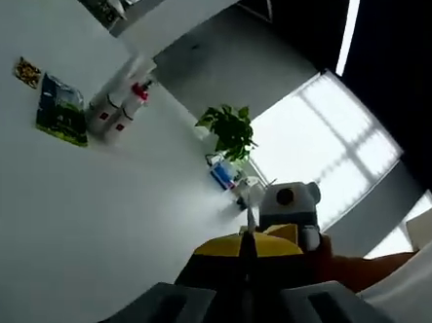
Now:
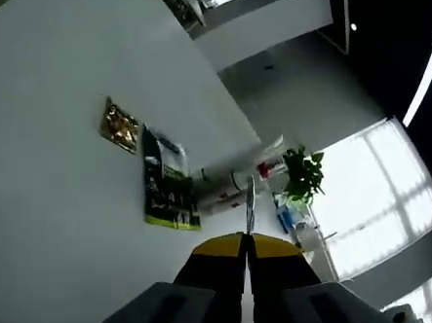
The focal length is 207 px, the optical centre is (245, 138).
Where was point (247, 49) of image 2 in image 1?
[170, 34]
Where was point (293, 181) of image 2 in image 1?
[222, 139]
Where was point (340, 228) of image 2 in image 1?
hidden
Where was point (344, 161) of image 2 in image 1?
[283, 121]
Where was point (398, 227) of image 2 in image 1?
[355, 174]
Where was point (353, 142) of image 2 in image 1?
[289, 102]
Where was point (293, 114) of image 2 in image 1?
[225, 87]
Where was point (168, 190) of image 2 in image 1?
[58, 113]
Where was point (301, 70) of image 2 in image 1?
[228, 44]
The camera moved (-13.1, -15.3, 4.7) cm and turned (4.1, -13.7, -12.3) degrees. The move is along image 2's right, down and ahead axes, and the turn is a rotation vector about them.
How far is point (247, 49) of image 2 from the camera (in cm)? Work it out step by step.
Same point in image 1: (170, 34)
Lens distortion: too large to triangulate
Depth by eye ≈ 270.0 cm
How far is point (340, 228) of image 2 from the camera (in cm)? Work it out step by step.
Same point in image 1: hidden, so can't triangulate
Depth by eye ≈ 213.9 cm
